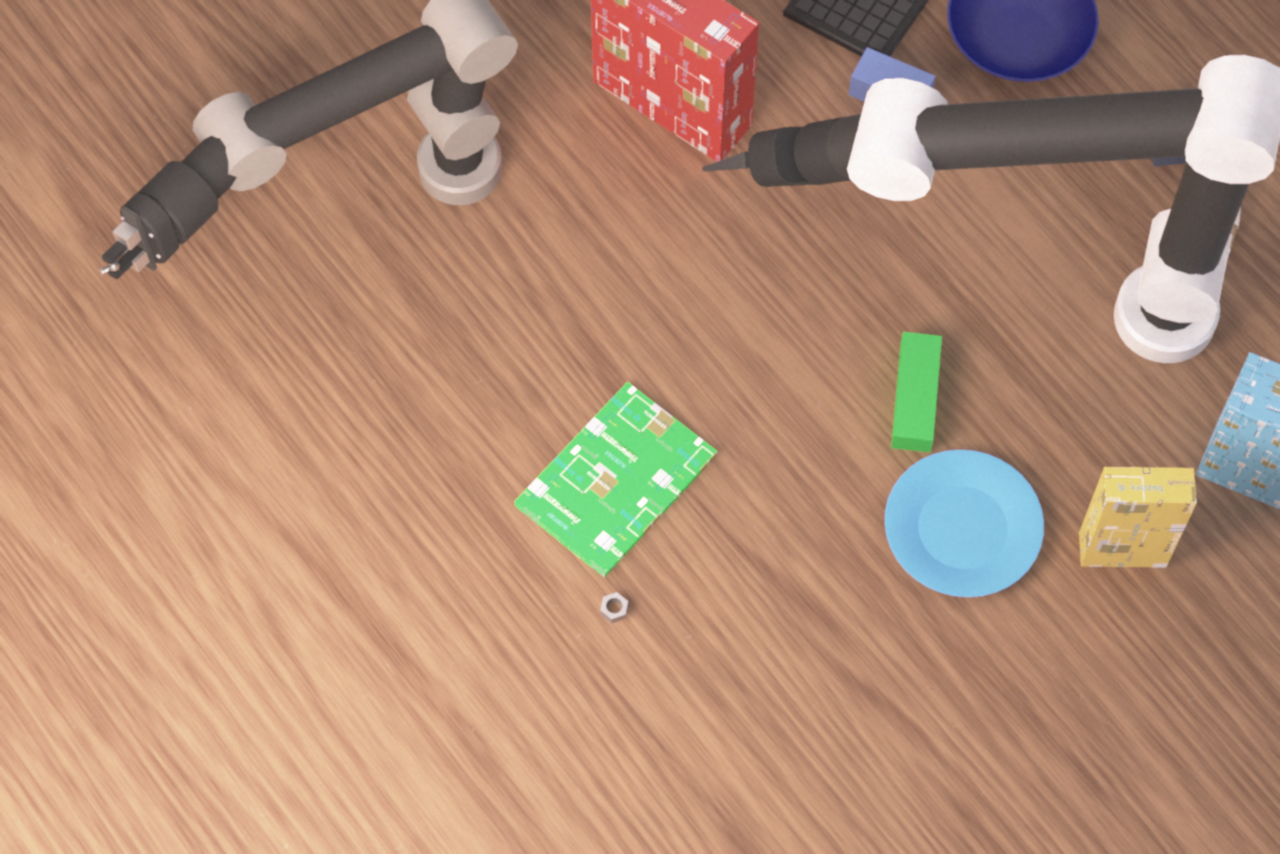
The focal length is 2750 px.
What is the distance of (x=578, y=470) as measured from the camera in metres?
2.86

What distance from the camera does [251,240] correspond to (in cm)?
298.6

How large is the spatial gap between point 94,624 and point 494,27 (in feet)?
2.40

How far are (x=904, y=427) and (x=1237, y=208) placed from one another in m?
0.42

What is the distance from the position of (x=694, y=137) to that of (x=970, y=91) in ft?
1.04

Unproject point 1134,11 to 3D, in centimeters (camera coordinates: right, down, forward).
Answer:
(55.9, -47.0, 310.4)

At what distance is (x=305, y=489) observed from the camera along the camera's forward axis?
2865 millimetres

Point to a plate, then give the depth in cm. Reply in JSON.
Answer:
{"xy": [964, 523], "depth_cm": 284.4}

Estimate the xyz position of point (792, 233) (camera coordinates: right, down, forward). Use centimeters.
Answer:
(16.6, -21.1, 298.8)

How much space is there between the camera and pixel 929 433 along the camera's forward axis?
285.5 centimetres

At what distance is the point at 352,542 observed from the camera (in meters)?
2.84

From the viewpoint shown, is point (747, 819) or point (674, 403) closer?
point (747, 819)

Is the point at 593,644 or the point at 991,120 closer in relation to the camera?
the point at 991,120

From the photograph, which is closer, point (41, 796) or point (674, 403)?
point (41, 796)

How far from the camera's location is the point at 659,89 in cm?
297.6

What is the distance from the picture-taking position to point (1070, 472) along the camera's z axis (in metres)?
2.87

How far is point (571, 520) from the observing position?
9.316 ft

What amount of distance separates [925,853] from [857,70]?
0.88m
